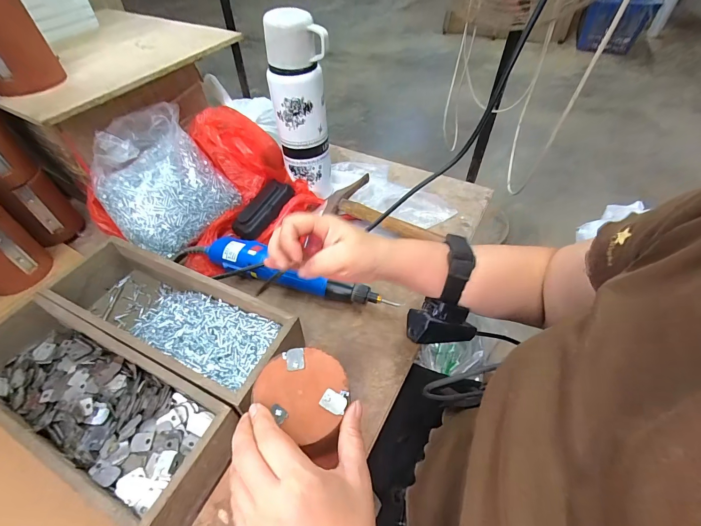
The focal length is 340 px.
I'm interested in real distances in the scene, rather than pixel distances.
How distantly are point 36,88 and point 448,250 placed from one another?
503 mm

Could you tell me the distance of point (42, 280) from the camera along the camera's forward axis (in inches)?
18.62

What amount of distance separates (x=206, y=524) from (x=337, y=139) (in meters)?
2.127

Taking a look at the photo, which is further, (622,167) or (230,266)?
(622,167)

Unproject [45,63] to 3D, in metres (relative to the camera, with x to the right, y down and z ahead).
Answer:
(-0.355, -0.232, 0.401)

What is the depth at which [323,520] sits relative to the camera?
8.06 inches

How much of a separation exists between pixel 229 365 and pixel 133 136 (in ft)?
1.142

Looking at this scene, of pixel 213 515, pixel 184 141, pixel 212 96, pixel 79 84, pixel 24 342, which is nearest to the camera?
pixel 213 515

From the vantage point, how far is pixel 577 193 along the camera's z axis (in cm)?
199.2

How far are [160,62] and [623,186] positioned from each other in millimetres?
2410

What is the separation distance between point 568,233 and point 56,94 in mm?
1932

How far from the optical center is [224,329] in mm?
376

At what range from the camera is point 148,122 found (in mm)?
489

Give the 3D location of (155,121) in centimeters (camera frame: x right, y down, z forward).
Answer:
(-28.0, -20.3, 49.2)

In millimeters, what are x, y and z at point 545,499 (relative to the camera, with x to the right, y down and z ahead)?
(89, 108, 157)

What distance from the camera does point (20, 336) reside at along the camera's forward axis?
371 millimetres

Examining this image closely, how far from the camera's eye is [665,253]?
0.187 m

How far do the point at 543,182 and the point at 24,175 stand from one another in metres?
2.233

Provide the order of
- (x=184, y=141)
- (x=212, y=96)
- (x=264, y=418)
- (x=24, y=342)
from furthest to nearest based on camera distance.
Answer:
(x=212, y=96)
(x=184, y=141)
(x=24, y=342)
(x=264, y=418)

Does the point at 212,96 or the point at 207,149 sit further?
the point at 212,96

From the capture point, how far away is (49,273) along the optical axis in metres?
0.479

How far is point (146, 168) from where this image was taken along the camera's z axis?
46.7 centimetres
